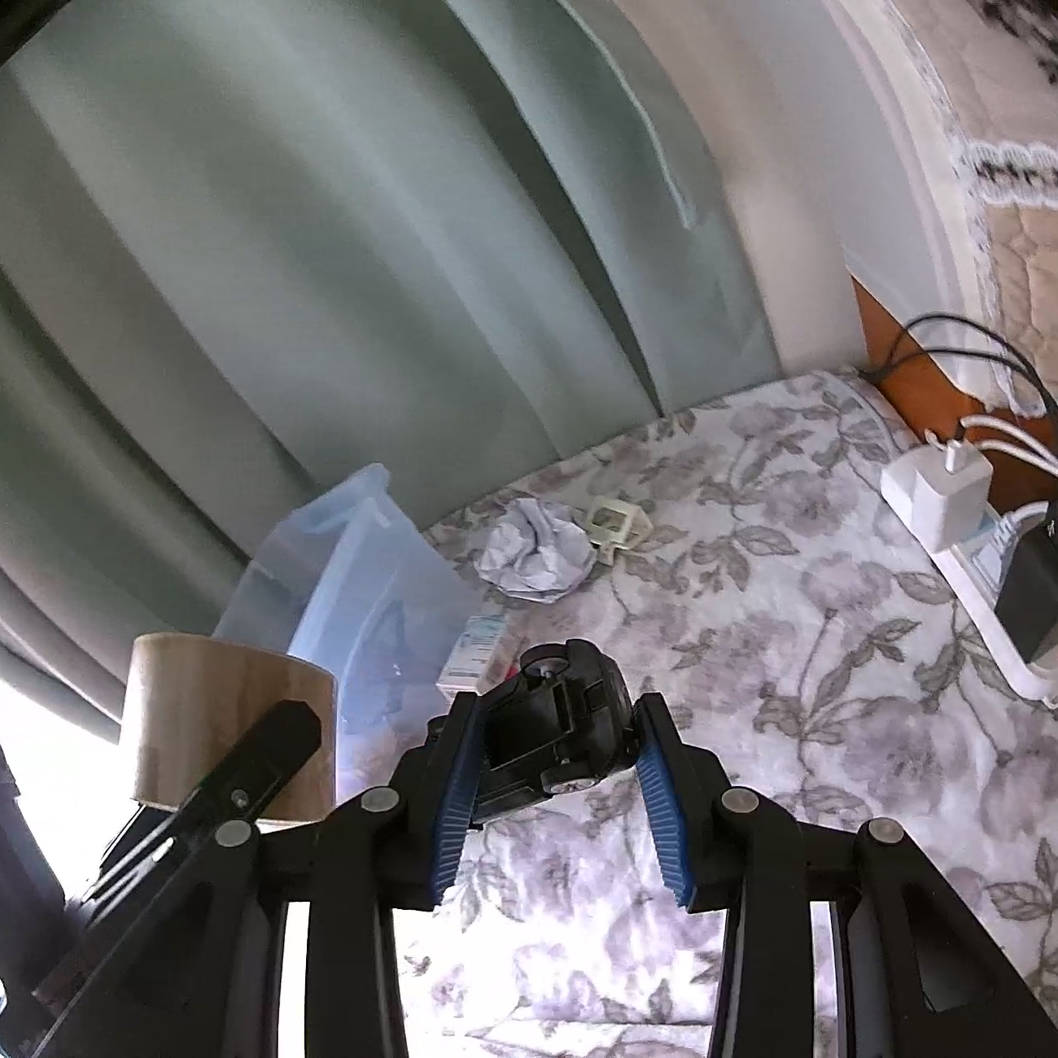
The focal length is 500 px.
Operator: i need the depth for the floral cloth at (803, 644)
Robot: 27.4 cm
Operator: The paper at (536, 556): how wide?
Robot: 8.1 cm
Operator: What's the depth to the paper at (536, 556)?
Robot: 39.9 cm
